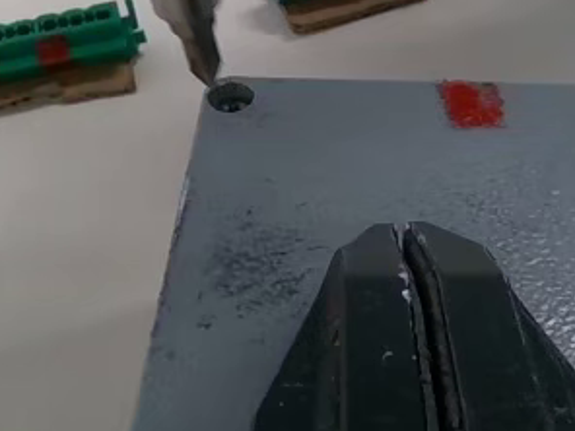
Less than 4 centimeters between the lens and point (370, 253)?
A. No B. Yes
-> A
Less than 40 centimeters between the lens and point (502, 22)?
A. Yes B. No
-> A
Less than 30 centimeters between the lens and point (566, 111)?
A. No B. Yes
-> B
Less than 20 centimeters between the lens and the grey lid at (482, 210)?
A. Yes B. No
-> A
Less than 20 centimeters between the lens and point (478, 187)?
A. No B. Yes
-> B
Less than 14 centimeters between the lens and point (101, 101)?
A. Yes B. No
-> B
